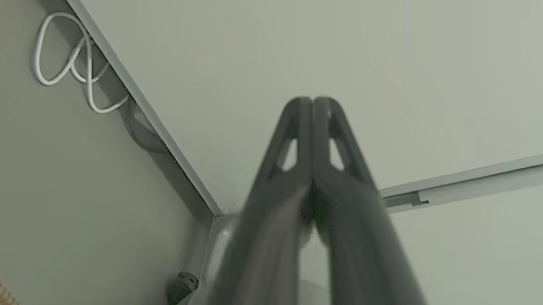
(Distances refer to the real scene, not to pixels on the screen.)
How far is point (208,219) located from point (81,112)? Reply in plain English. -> It comes to 424 mm.
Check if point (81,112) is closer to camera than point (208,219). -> yes
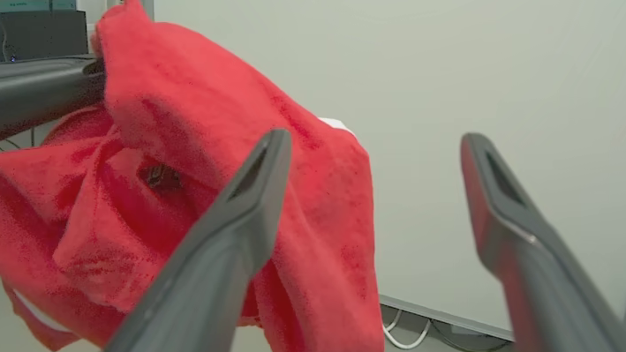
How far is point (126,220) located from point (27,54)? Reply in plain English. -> It comes to 1977 mm.
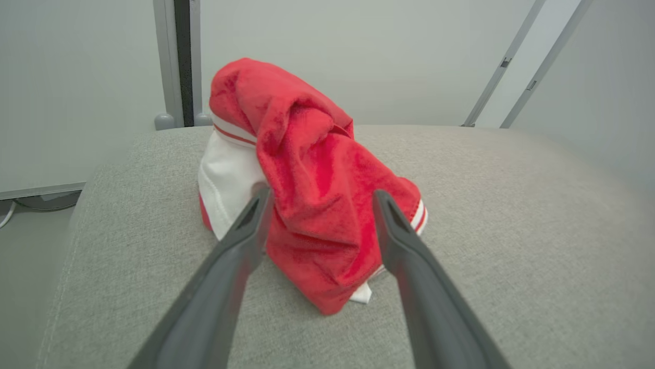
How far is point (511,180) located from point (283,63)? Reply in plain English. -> It comes to 511 mm.
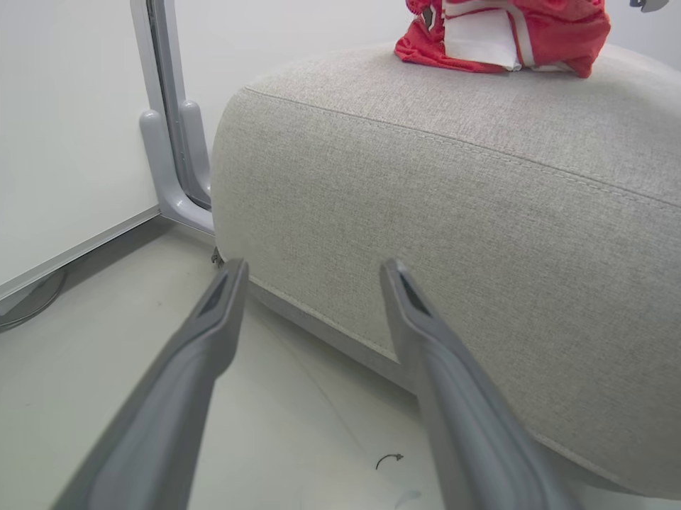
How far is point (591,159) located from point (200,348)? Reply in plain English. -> It comes to 259 mm.
